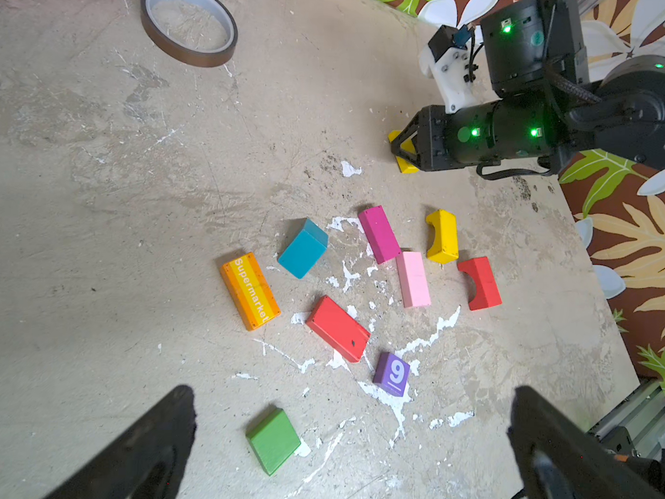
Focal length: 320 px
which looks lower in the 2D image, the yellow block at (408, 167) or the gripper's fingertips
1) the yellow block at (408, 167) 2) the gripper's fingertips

2

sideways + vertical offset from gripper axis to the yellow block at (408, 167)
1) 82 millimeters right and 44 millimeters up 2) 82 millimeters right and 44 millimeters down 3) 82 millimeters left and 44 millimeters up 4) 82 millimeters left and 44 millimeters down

2

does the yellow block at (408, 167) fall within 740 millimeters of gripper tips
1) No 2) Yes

2

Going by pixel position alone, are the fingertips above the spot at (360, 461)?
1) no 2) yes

2

